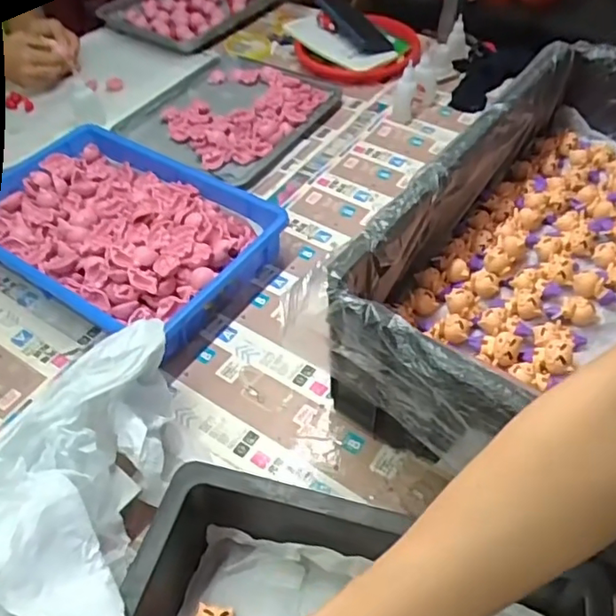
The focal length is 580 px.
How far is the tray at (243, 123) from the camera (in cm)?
91.9
